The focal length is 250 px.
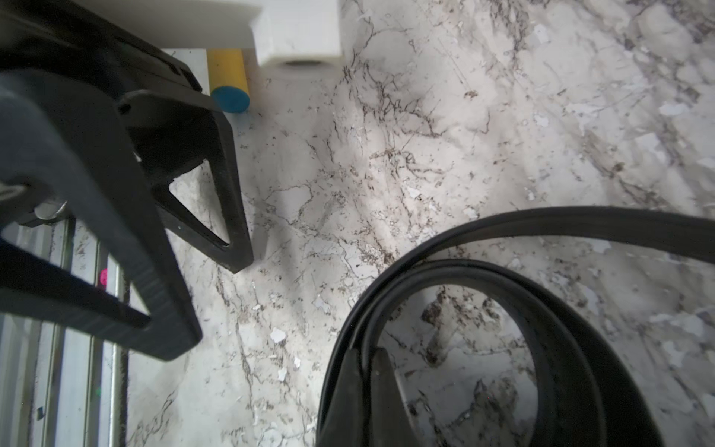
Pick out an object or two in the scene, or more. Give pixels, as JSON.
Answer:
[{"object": "belt", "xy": [560, 216]}]

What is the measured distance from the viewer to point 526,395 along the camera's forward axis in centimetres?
11.4

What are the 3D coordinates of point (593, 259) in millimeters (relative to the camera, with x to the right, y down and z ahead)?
(115, 18, 123)

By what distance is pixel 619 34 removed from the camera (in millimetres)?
152

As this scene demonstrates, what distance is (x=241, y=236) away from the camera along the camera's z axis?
0.13 metres

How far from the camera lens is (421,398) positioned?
12.1cm

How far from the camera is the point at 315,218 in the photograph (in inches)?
6.14

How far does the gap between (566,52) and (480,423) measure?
0.20 m

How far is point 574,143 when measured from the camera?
5.50 inches

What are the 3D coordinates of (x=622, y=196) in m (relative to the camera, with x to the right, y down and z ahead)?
(0.135, -0.012, 0.128)

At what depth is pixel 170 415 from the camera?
0.14 metres

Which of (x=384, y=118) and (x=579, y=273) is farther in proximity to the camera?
(x=384, y=118)

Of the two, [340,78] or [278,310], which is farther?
[340,78]

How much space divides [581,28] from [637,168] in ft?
0.30

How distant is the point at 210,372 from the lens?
0.470 ft

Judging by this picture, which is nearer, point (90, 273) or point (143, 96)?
point (143, 96)

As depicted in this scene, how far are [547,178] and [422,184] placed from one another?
67 mm

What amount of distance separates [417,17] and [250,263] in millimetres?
197
